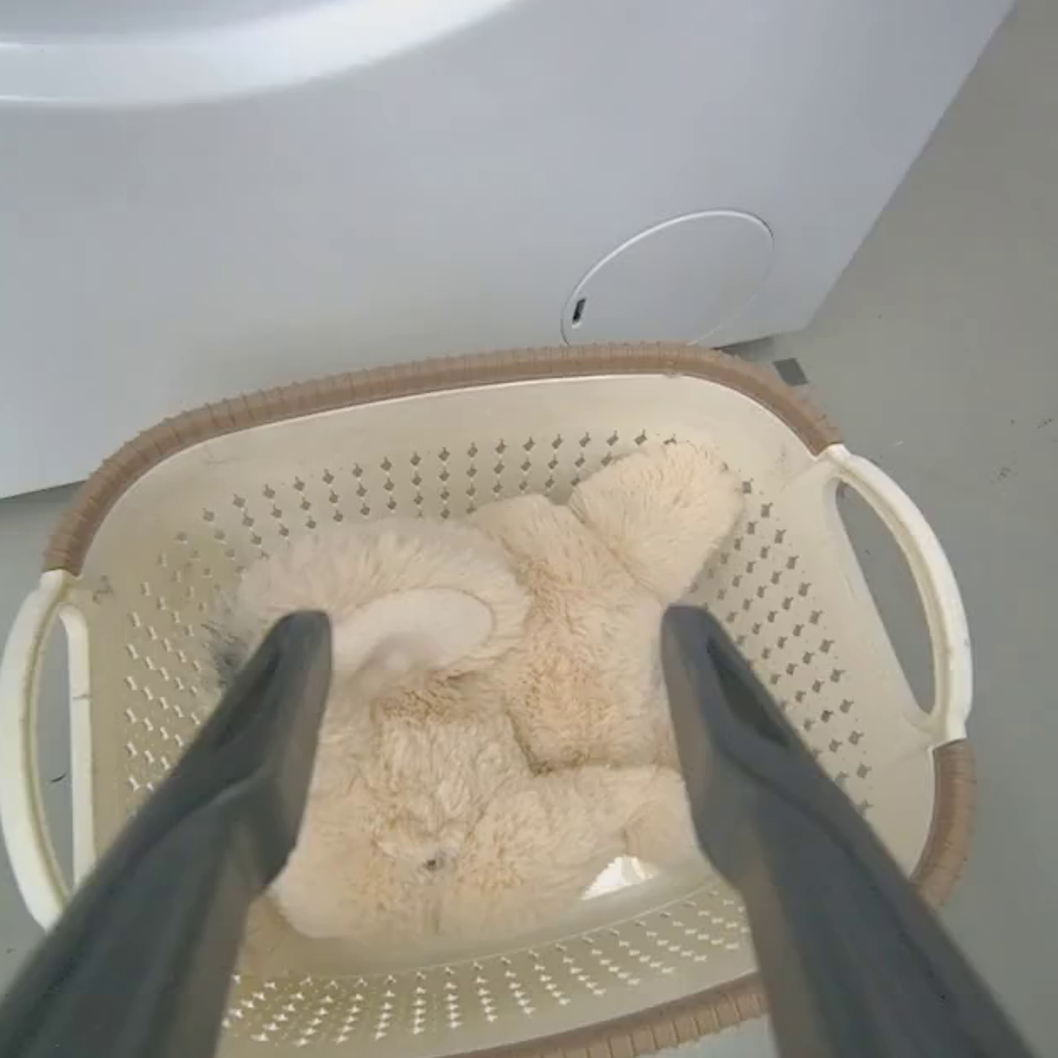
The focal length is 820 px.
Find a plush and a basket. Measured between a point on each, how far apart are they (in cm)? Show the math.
Plush: at (498, 782), depth: about 29.5 cm
Basket: at (370, 1030), depth: about 25.6 cm
Difference across the image: about 7.8 cm
Depth difference = 29.5 - 25.6 = 3.9 cm
Straight-line distance = sqrt(difference across the image^2 + depth difference^2) = sqrt(7.8^2 + 3.9^2) = 8.7 cm
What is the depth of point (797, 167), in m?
0.363
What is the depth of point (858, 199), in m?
0.395
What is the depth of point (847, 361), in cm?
53.1
